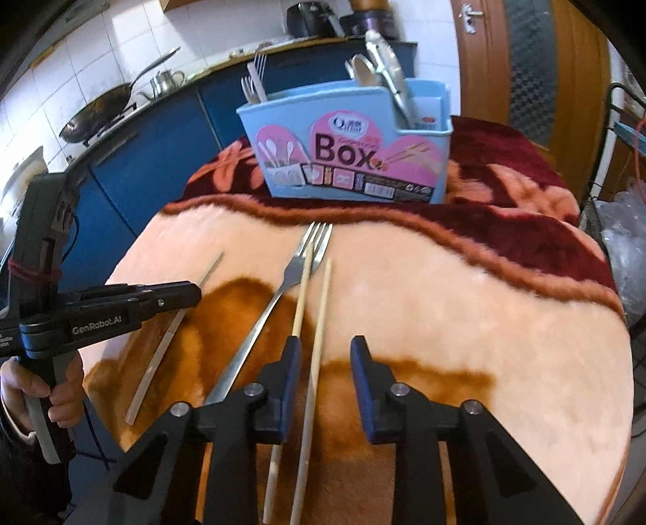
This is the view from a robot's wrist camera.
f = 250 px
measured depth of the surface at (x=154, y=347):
166mm
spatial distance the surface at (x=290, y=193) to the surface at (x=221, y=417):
228mm
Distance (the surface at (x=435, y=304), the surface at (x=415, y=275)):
25mm
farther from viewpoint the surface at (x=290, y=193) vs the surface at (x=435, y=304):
the surface at (x=290, y=193)
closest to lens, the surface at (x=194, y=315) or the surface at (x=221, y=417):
the surface at (x=221, y=417)
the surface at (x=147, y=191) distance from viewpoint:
563mm
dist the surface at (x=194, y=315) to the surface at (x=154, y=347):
48mm
